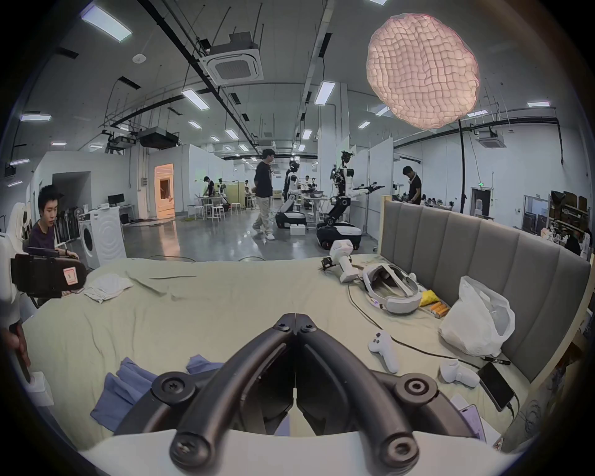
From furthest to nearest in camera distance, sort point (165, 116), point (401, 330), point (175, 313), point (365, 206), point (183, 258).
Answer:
point (165, 116) > point (365, 206) > point (183, 258) > point (175, 313) > point (401, 330)

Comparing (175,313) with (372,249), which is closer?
(175,313)

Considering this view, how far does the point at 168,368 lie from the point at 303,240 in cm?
294.9

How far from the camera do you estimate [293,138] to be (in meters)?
6.794

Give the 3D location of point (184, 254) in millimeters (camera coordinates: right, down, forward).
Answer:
(-1750, 251, 2346)

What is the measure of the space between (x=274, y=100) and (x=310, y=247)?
235.89 inches

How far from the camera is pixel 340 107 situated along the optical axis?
4.972 m

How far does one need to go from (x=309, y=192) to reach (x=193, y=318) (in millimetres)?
3716

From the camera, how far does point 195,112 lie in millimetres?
4911

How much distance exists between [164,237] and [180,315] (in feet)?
12.508

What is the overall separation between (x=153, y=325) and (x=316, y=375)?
2.059ft

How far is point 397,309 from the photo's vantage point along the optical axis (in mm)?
502

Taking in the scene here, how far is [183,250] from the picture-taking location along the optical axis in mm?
2546

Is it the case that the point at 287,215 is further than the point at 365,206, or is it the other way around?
the point at 287,215

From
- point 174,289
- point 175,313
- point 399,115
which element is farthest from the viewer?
point 399,115

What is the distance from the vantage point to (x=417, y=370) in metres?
0.288

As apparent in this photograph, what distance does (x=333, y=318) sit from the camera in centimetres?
52.8

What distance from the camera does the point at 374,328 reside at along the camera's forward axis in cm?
46.5

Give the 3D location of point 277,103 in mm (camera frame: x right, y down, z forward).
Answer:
(-786, -5158, 5418)

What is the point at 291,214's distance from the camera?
4.011 meters

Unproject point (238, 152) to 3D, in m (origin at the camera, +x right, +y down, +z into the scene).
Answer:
(-2.587, -3.752, 6.821)

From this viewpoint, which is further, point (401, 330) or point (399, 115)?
point (399, 115)

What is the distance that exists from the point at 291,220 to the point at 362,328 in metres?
3.506
